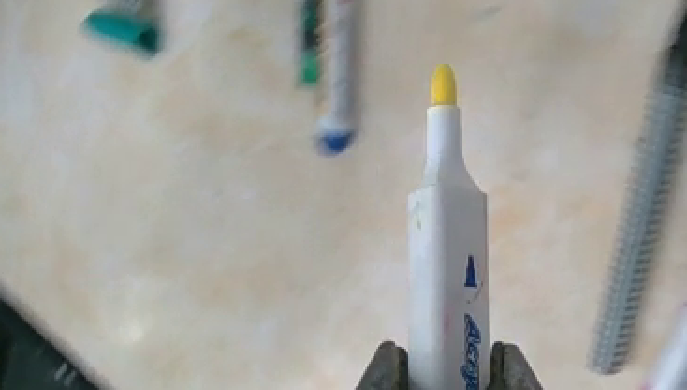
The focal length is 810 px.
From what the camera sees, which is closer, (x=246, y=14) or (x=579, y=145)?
(x=579, y=145)

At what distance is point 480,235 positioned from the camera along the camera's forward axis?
12.0 centimetres

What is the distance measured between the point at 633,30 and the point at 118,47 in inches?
8.32

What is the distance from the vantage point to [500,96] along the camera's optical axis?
24.5 cm

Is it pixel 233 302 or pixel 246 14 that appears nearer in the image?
pixel 246 14

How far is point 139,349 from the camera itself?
366 millimetres

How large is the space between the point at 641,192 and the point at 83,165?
0.804ft

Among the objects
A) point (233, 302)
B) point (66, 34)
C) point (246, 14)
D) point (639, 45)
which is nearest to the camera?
point (639, 45)

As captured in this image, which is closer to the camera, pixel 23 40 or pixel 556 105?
pixel 556 105

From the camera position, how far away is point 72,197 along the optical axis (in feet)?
1.240

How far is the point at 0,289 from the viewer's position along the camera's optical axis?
42.2 cm

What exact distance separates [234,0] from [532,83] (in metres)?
0.120

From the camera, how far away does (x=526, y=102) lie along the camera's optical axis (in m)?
0.240

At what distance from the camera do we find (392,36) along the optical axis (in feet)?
0.875

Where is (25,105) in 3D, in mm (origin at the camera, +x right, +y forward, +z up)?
(-138, 388, 38)

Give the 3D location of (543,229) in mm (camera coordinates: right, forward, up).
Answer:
(61, 242, -11)

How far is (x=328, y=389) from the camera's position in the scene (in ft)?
0.997

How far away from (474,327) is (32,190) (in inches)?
12.57

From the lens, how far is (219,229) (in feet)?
1.071

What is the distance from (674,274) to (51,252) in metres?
0.284

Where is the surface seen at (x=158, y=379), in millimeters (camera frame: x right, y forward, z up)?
(-78, 362, -80)

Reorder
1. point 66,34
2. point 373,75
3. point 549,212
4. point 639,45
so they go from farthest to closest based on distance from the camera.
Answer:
point 66,34 > point 373,75 > point 549,212 > point 639,45

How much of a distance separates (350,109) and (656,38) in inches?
4.13
